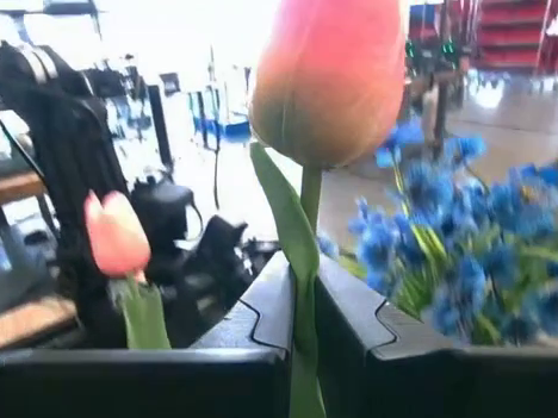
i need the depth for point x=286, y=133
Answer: Close to 93mm.
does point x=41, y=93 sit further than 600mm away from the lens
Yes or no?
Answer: No.
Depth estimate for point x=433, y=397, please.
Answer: Estimated at 41mm.
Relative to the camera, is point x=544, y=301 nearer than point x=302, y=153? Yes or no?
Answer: No.
